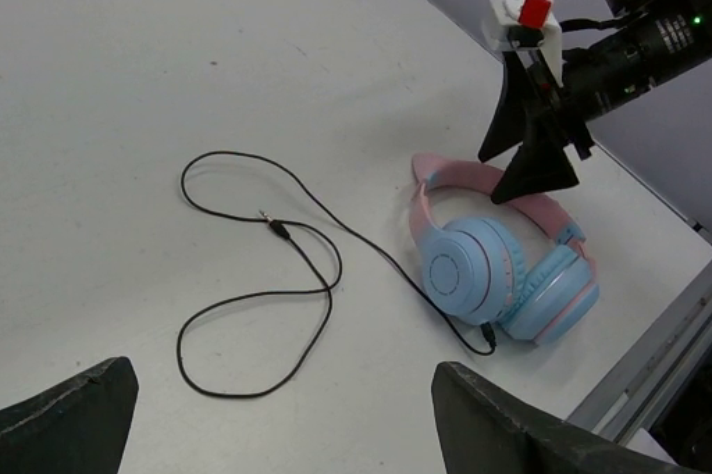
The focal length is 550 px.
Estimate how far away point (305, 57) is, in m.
0.61
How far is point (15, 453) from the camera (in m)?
0.09
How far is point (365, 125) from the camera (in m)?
0.58
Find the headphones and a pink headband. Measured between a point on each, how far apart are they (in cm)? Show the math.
Headphones: at (476, 278), depth ≈ 41.5 cm
Pink headband: at (433, 170), depth ≈ 52.1 cm
Gap across the image ≈ 11.0 cm
Depth gap = 52.1 − 41.5 = 10.6 cm
Distance = √(gap across the image² + depth gap²) = √(11.0² + 10.6²) = 15.3 cm
